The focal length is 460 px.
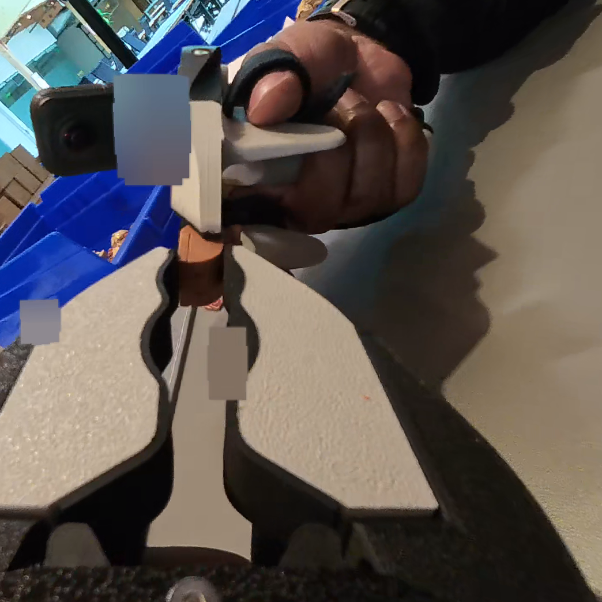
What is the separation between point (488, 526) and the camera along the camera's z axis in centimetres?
6.8

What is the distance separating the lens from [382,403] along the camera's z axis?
3.29 inches

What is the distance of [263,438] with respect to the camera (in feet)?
0.238

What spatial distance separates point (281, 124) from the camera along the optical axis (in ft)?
0.581

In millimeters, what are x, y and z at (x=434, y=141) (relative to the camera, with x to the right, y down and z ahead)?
(75, -97, 302)

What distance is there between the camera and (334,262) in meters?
0.282

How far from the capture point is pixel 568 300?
19.0 cm

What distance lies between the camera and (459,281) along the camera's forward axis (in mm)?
222

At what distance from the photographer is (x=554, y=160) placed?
0.239m

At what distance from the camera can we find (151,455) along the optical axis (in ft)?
0.220
